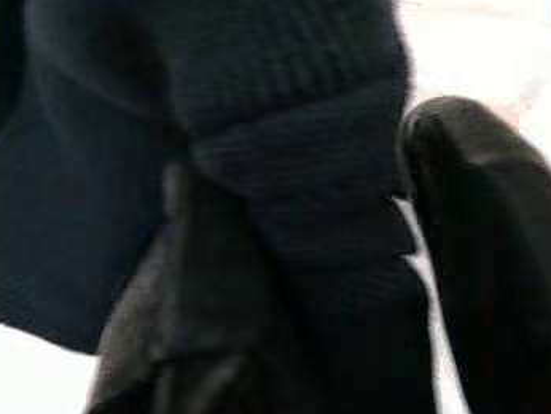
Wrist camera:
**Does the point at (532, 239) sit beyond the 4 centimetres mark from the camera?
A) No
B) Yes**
B

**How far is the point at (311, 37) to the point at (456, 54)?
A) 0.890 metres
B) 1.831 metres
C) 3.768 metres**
A

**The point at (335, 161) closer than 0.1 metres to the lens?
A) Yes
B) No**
A

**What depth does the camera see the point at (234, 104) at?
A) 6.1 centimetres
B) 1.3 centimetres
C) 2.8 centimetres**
A

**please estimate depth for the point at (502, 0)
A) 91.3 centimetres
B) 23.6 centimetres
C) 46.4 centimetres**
A

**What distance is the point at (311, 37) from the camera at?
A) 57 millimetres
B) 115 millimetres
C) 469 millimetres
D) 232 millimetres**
A

